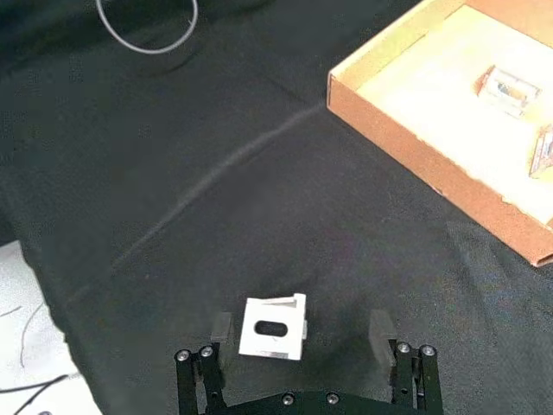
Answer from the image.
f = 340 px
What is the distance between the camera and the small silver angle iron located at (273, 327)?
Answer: That's 22.2 cm.
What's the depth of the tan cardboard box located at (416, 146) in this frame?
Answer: 24.4 cm or so.
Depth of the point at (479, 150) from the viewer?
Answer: Maybe 27.0 cm.
